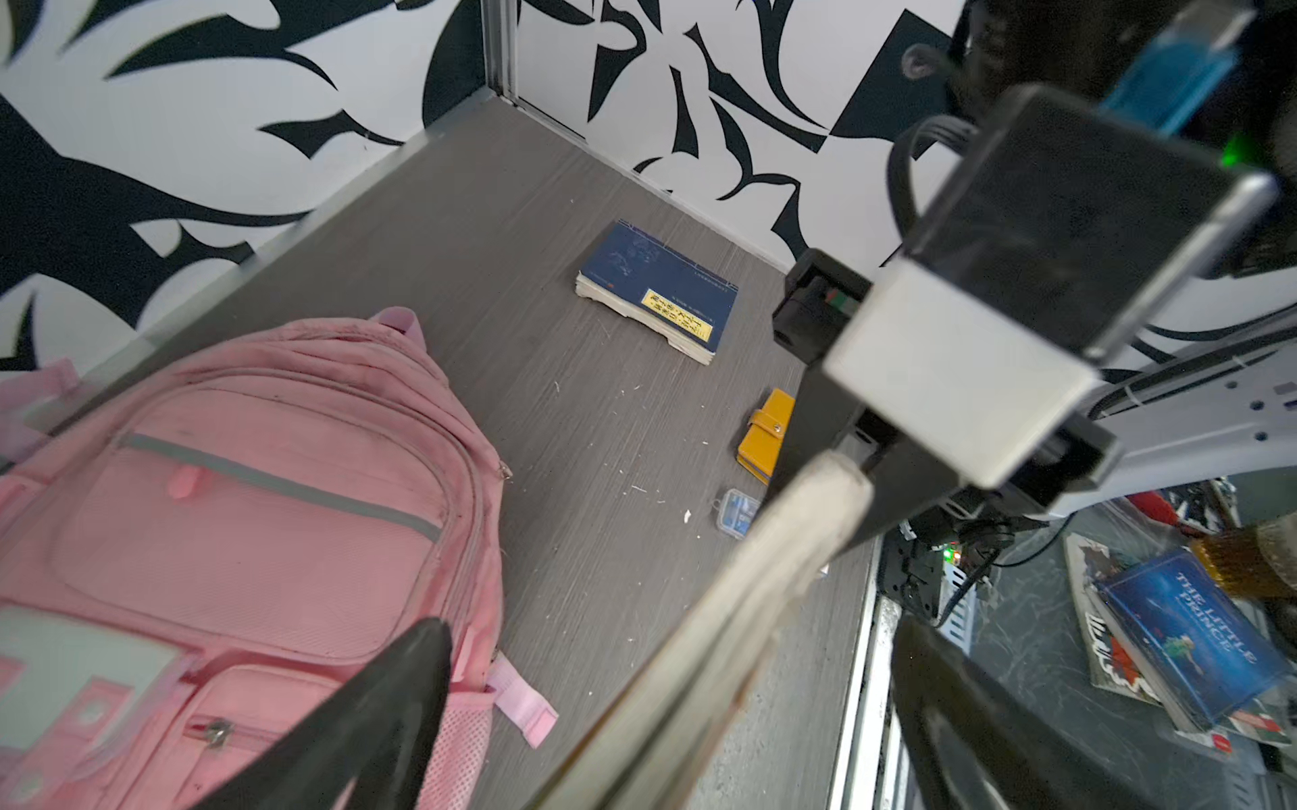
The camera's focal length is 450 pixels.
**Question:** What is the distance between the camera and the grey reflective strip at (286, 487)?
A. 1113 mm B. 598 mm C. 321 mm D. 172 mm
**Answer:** C.

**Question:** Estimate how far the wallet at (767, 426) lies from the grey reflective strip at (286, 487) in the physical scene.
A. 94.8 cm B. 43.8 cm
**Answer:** B.

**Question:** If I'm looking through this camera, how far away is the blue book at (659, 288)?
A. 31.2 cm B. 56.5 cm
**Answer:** B.

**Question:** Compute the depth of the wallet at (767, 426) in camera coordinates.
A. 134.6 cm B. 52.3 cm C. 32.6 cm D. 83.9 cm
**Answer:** B.

